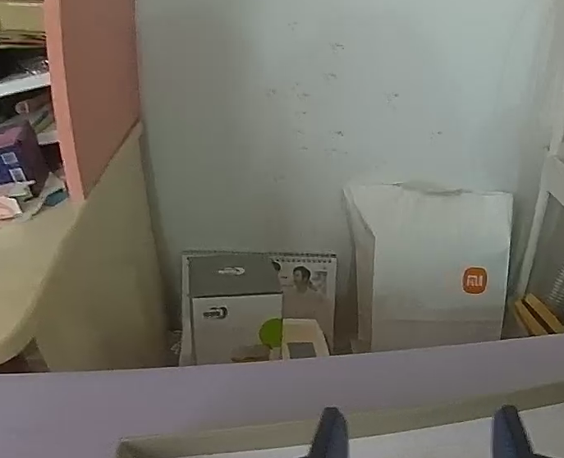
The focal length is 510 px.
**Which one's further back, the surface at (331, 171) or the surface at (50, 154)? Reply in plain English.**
My answer is the surface at (331, 171).

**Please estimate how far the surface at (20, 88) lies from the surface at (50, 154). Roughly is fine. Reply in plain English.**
Best guess: 3 inches.

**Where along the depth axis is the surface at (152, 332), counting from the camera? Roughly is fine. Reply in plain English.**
Approximately 28 inches.

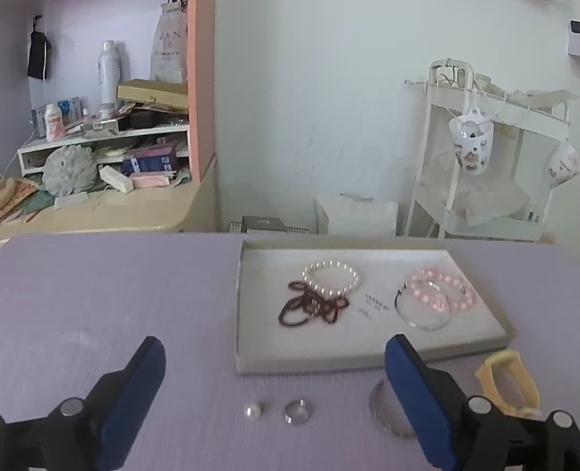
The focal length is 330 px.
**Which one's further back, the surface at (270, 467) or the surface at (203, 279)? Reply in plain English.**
My answer is the surface at (203, 279).

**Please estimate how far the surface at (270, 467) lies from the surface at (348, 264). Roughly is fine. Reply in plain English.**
Best guess: 11 inches.

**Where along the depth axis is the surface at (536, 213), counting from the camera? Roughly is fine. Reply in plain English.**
Approximately 29 inches.

